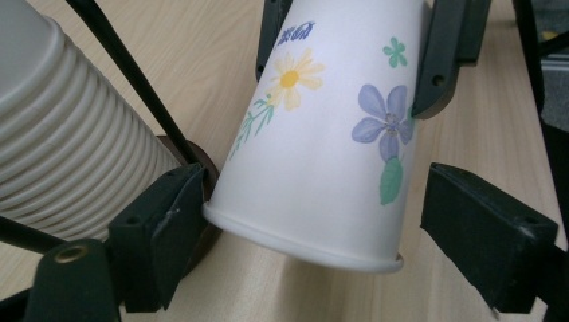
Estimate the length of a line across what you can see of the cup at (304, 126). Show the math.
True span ≈ 5.1 cm
Edge pixels: (244, 120), (414, 138)
Apparent span = √((414 − 244)² + (138 − 120)²) = 171 px
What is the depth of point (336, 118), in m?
0.076
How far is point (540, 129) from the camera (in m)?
0.184
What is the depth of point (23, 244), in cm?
9.3
